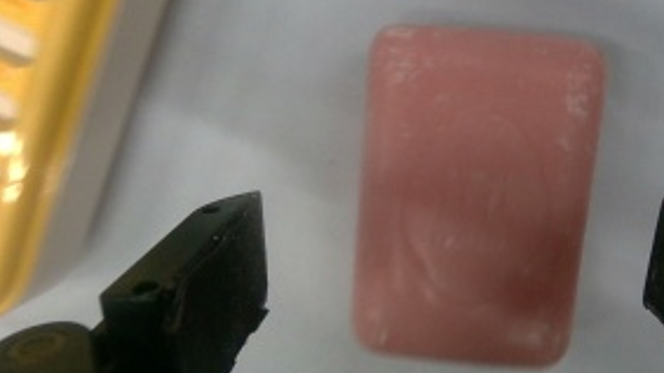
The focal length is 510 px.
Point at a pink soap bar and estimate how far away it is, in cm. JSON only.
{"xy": [484, 97], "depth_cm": 10.6}
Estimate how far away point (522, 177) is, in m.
0.109
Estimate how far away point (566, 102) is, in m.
0.107
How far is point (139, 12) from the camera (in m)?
0.115
